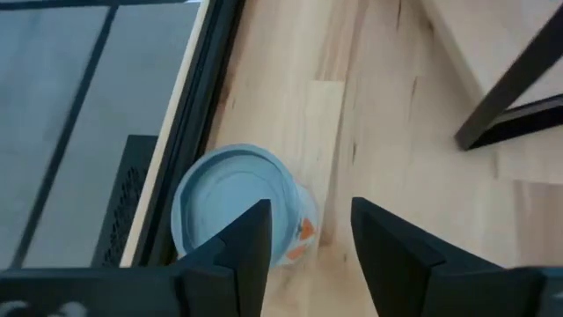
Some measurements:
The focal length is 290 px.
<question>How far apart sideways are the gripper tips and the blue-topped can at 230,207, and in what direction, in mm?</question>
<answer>It comes to 38 millimeters to the left.</answer>
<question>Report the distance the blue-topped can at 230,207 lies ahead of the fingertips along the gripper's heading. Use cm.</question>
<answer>Still 3.6 centimeters.</answer>
